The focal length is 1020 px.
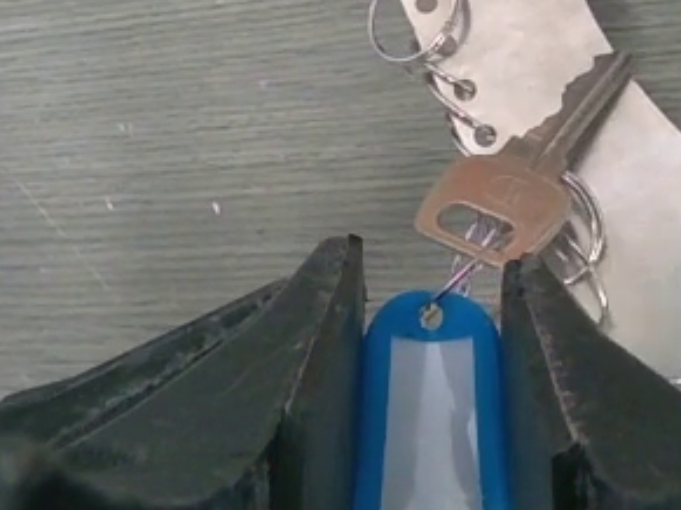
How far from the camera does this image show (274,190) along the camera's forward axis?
26.2 centimetres

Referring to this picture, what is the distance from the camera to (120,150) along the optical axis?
281 mm

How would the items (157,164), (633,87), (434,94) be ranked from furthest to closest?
(157,164) > (434,94) > (633,87)

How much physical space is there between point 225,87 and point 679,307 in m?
0.125

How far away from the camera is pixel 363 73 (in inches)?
9.56

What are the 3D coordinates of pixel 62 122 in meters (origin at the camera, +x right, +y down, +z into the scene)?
(-0.076, -0.037, 0.287)

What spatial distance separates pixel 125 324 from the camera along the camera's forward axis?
0.968 feet

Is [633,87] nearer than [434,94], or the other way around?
[633,87]

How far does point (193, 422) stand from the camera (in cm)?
8.9

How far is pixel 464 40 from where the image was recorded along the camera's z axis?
0.721 feet

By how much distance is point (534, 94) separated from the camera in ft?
0.711

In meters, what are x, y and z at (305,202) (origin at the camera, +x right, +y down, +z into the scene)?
(-0.008, -0.014, 0.259)

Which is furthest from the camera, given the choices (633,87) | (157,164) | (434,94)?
(157,164)

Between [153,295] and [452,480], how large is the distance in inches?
6.81

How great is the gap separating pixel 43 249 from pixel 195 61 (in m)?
0.077

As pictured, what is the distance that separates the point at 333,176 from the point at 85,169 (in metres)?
0.077

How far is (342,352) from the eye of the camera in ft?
0.387

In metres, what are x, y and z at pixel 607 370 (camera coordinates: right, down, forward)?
(0.026, 0.011, 0.097)

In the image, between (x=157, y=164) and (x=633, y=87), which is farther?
(x=157, y=164)

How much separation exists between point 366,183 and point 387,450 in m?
0.127

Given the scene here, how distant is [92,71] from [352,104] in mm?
78

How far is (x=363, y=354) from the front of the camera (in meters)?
0.134
